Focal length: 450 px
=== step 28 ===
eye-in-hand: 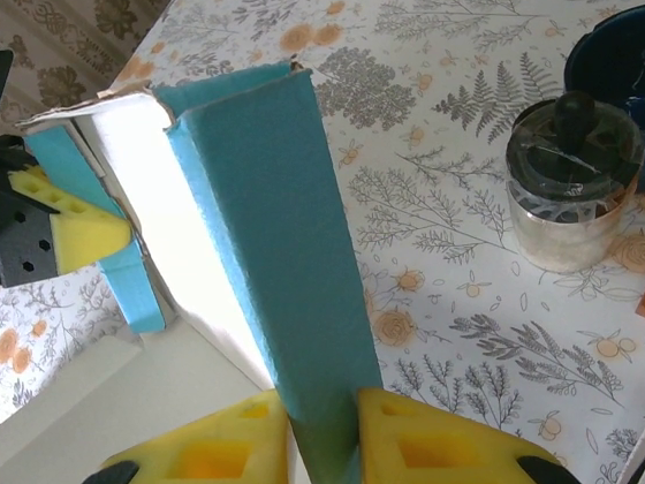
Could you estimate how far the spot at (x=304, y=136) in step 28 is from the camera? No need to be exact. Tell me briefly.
That's 7 centimetres.
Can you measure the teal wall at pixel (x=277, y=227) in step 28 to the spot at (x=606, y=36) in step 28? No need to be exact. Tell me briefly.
Just about 30 centimetres.
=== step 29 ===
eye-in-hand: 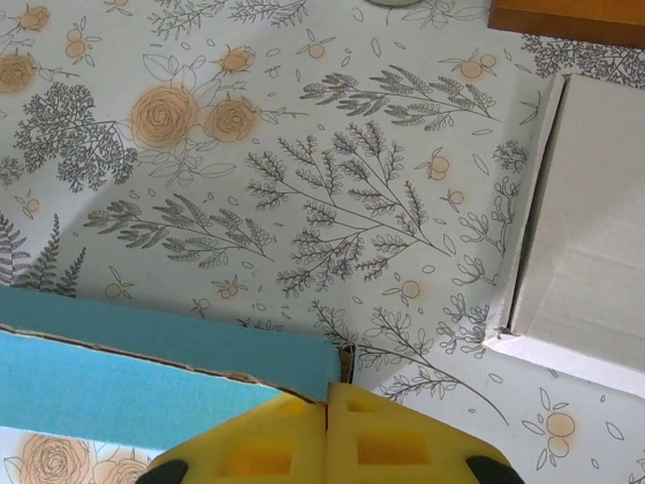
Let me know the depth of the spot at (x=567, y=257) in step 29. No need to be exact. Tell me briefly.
About 20 centimetres.
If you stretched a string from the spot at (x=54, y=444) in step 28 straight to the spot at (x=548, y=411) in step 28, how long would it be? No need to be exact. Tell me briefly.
I'd say 29 centimetres.
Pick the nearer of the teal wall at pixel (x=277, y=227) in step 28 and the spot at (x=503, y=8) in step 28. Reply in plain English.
The teal wall at pixel (x=277, y=227) in step 28, by the look of it.
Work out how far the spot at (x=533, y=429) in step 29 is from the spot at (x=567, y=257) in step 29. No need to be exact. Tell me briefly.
Around 8 centimetres, point to point.
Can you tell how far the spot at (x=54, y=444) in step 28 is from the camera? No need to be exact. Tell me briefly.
Maybe 23 centimetres.
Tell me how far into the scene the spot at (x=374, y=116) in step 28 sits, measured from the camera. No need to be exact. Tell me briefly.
43 centimetres, roughly.
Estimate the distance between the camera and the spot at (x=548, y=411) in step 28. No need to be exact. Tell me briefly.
The spot at (x=548, y=411) in step 28 sits about 28 centimetres away.
